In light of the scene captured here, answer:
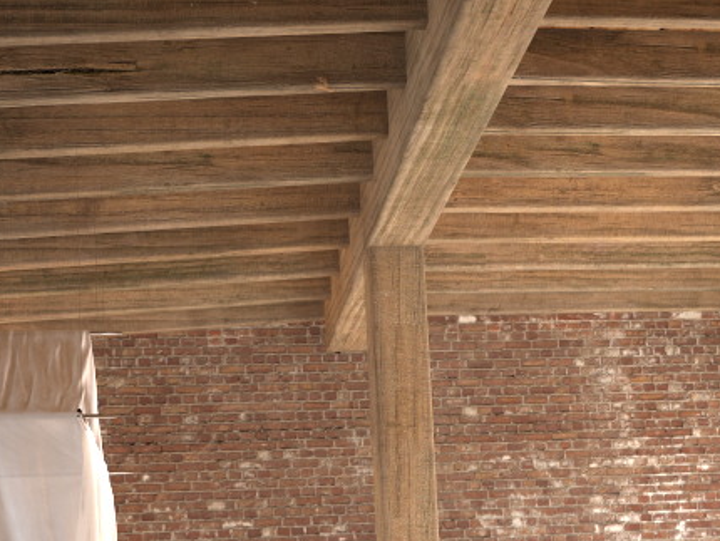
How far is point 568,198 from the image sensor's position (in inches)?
324

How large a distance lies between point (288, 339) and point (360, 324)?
100cm

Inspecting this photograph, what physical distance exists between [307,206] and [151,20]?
2.46m

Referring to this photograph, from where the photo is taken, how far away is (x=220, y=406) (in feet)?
33.2

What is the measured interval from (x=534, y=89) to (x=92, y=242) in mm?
2776

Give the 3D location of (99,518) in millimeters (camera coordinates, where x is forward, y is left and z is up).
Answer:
(6968, 1231, -1170)

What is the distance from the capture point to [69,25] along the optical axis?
18.6 feet

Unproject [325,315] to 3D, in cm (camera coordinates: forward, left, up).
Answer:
(1017, 23, -31)

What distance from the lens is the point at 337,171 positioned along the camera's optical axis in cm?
749

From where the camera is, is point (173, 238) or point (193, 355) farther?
point (193, 355)

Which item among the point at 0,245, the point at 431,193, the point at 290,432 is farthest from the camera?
the point at 290,432

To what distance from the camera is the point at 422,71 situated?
5968 millimetres

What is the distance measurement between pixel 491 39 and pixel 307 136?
1674 millimetres

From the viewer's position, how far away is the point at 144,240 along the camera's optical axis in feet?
27.9

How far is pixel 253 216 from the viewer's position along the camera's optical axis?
8.00 m

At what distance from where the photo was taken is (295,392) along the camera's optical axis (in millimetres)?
10214

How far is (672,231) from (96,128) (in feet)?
12.1

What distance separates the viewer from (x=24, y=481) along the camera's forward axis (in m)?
6.38

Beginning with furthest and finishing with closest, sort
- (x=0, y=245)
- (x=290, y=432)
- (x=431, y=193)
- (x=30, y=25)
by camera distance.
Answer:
(x=290, y=432), (x=0, y=245), (x=431, y=193), (x=30, y=25)

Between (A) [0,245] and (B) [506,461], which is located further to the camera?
(B) [506,461]

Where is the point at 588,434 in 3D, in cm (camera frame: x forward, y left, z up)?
(1035, -162, -115)

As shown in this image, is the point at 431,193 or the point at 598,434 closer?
the point at 431,193

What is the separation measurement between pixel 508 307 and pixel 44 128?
453cm
